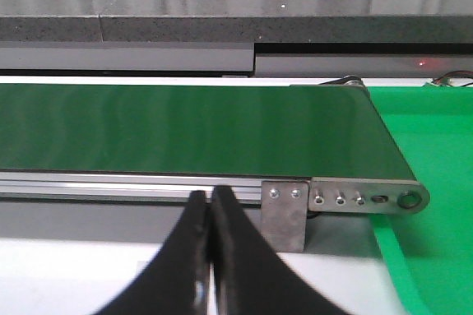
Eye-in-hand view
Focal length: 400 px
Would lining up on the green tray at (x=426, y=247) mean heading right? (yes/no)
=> yes
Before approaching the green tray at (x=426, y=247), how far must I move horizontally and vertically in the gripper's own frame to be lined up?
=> 16.4 cm right / 13.6 cm down.
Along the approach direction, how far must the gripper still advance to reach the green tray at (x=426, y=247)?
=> 15.1 cm forward.
